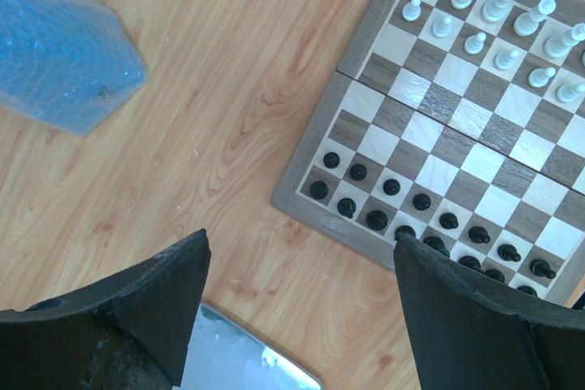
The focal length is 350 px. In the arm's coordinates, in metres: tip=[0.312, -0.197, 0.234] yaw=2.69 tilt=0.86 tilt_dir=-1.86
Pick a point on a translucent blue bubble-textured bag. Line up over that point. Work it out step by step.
Translucent blue bubble-textured bag: pixel (48, 60)
Where the gripper would land: (337, 208)
Gap right in the image ≈ -0.228 m
Gap up in the image ≈ 0.120 m
Image right, in the arm's axes = (cos(yaw), sin(yaw)) = (cos(2.69), sin(2.69)) = (-0.900, 0.436)
Image up, in the arm's axes = (-sin(yaw), cos(yaw)) = (-0.436, -0.900)
Move = gap right · image right + gap up · image up = -0.228 · (-0.900, 0.436) + 0.120 · (-0.436, -0.900) = (0.153, -0.207) m
Goal = tip + move = (0.312, -0.197) + (0.153, -0.207) = (0.465, -0.404) m
Length of the move = √(0.153² + (-0.207)²) = 0.257 m
Lined up to begin with (within 0.02 m)? 0.257 ≥ 0.02, so no
